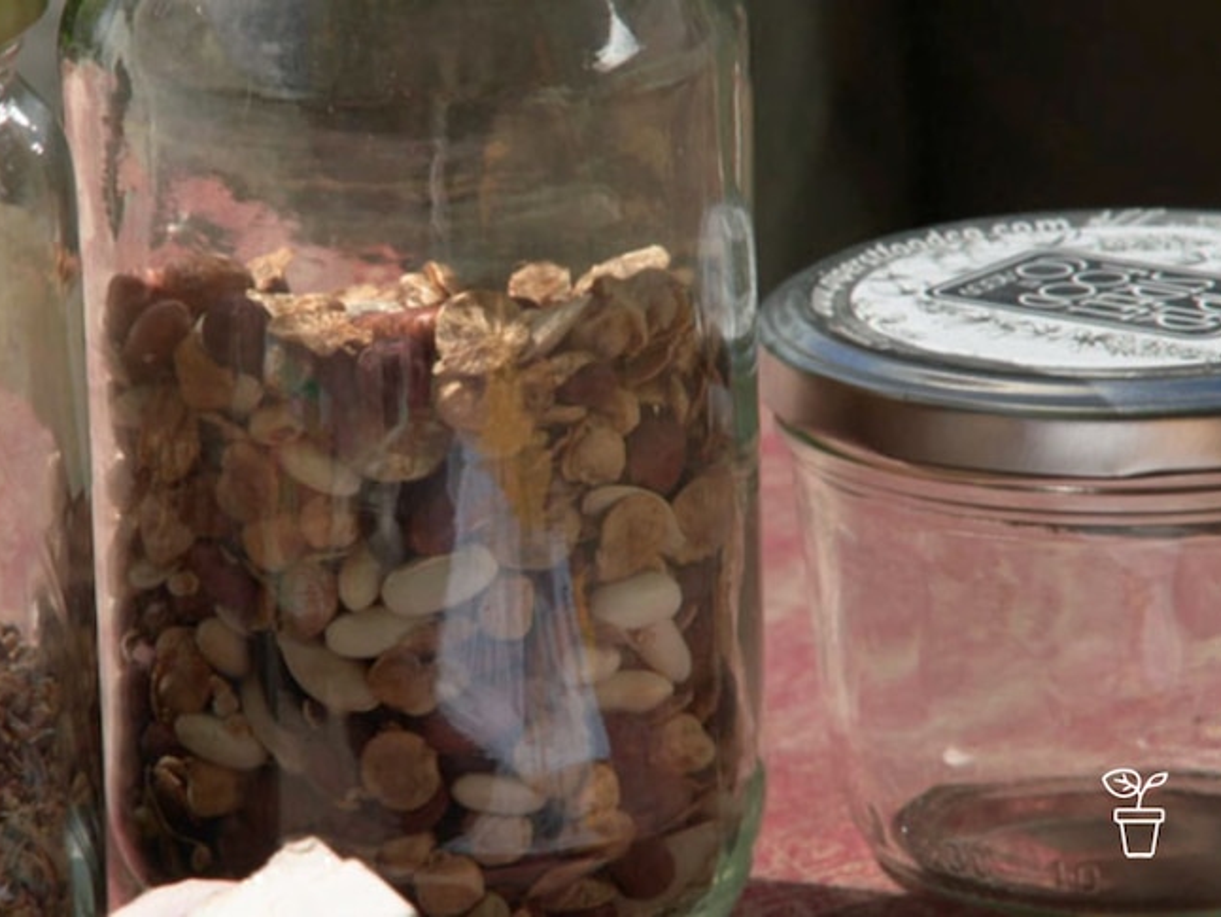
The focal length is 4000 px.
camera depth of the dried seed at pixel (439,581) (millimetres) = 504
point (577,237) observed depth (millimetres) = 512
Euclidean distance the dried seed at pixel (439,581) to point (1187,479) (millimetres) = 109
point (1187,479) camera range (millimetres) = 541
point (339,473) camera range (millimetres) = 502
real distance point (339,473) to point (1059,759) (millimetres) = 126
